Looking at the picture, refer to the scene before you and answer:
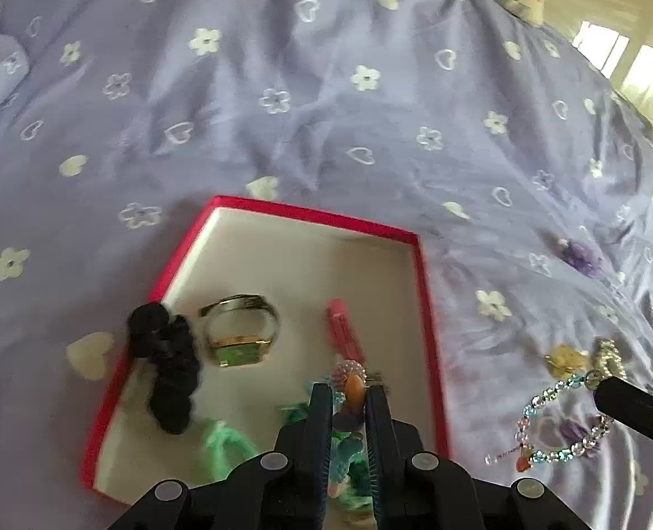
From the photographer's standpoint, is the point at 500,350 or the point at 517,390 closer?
the point at 517,390

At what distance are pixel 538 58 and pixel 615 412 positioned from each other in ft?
2.121

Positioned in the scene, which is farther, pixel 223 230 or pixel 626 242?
pixel 626 242

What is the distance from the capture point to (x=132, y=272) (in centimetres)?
25.9

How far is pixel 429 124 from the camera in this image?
513 mm

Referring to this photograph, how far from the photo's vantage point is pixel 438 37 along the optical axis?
46.4 centimetres

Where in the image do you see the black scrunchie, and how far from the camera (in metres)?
(167, 365), 0.189 metres

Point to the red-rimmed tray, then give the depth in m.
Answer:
(423, 298), 0.290 m

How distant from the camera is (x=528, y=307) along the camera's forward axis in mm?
344

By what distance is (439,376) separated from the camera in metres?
0.222

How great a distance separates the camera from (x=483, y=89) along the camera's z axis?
50.3cm

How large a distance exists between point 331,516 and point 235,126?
1.429 ft

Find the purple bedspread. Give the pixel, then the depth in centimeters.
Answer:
[307,107], 46.6 centimeters

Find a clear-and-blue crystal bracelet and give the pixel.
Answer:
[560, 426]

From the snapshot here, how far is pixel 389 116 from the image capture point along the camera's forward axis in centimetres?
49.6

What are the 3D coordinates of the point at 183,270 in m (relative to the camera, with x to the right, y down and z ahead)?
(-0.121, 0.002, 0.278)

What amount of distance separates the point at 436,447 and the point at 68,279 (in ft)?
1.024

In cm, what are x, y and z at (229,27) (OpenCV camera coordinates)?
(-14.0, -33.9, 39.1)

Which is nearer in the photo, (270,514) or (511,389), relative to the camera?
(270,514)

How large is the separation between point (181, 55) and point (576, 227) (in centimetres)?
74.6

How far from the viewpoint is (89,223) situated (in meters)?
0.279

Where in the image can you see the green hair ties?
(226, 440)
